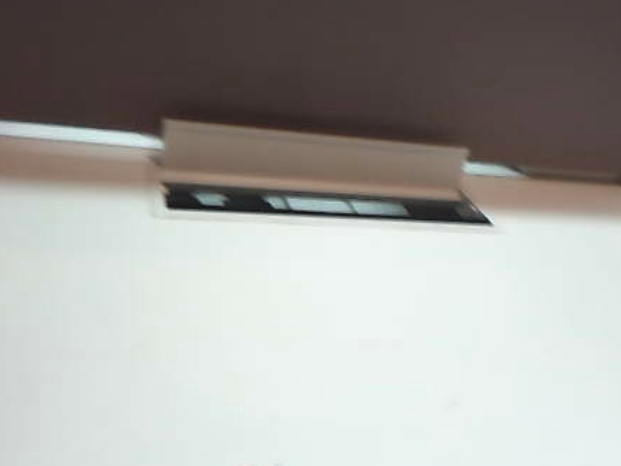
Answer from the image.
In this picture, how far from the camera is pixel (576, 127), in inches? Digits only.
33.6
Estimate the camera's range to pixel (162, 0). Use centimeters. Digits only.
65.1
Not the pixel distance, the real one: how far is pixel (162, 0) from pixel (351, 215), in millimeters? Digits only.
292
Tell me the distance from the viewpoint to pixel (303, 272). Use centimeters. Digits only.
58.7
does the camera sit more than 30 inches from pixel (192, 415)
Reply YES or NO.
NO
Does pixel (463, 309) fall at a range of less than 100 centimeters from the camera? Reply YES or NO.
YES
